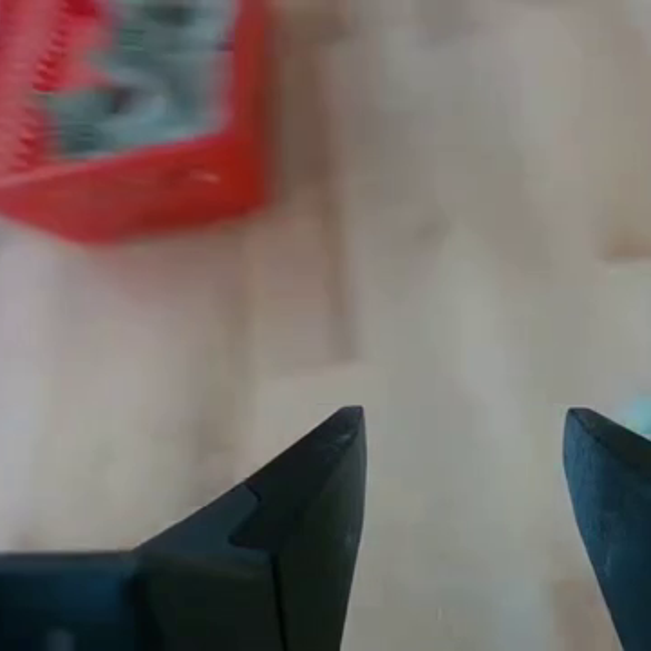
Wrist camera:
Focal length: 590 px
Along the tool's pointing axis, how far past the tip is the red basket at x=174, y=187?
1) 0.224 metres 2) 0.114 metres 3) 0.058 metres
2) 0.114 metres

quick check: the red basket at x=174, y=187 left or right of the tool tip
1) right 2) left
2) left

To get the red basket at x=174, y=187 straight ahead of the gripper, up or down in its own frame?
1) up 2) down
1) up

